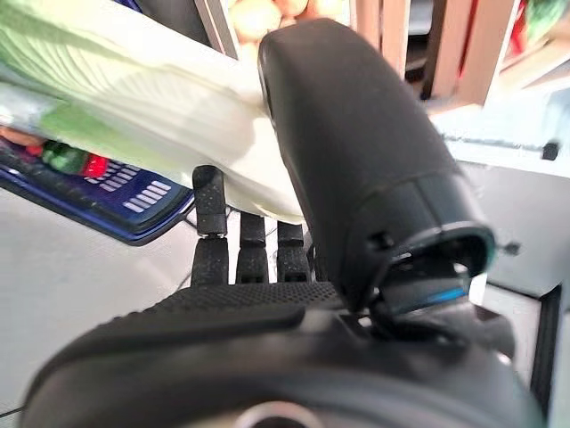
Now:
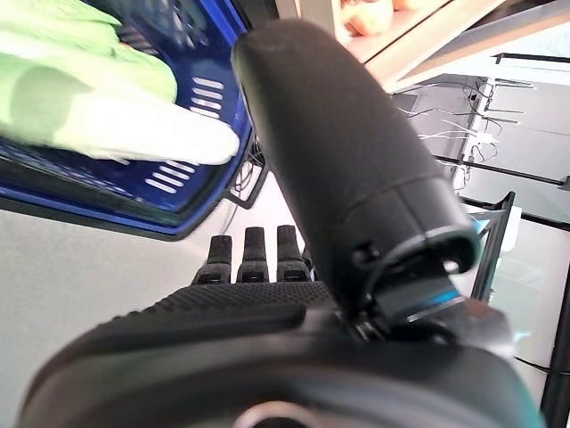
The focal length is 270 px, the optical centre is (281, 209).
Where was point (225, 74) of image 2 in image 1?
hidden
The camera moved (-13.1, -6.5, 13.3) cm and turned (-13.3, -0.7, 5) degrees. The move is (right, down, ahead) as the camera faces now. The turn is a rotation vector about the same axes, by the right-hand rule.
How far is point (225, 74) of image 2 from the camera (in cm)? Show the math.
In image 1: hidden, so can't triangulate
Estimated depth ≈ 42.1 cm
